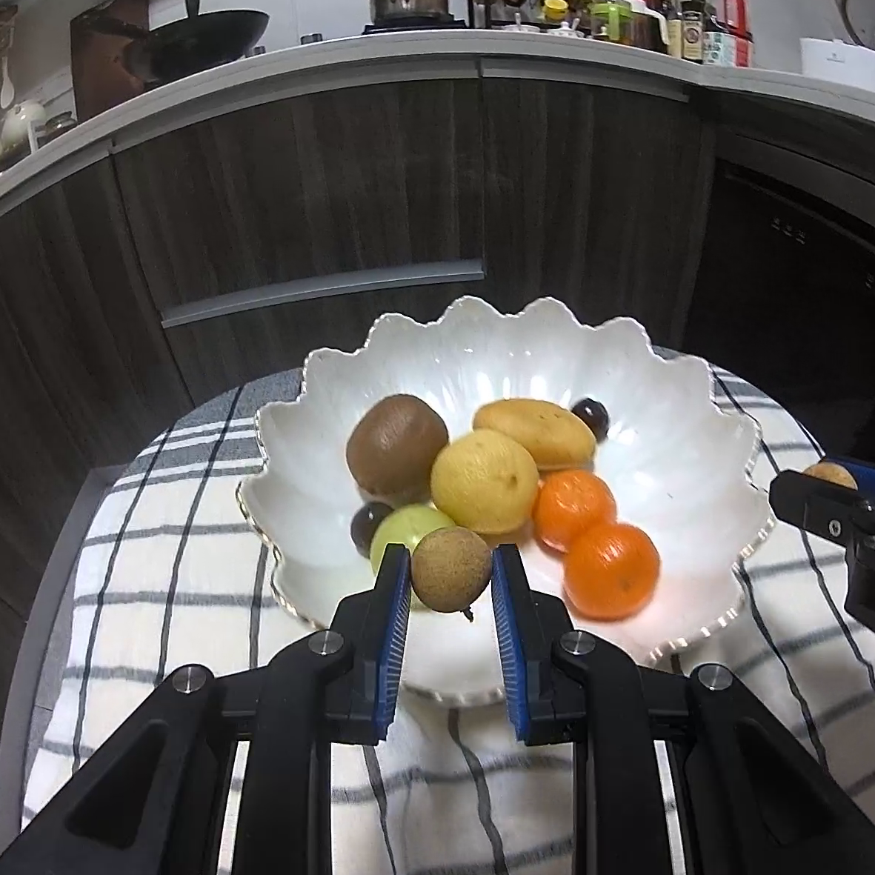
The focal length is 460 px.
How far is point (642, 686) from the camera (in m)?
0.066
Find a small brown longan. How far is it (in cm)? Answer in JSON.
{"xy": [451, 568], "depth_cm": 11.6}
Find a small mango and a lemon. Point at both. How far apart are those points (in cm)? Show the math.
Small mango: at (535, 431), depth ≈ 26.7 cm
Lemon: at (484, 482), depth ≈ 21.7 cm
Difference in the image plane ≈ 4.3 cm
Depth difference = 26.7 - 21.7 = 5.0 cm
Distance = √(difference in the image plane² + depth difference²) = √(4.3² + 5.0²) = 6.6 cm
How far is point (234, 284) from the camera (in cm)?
68.1
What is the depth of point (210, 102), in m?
0.463
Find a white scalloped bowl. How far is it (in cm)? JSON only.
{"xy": [678, 413], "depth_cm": 27.4}
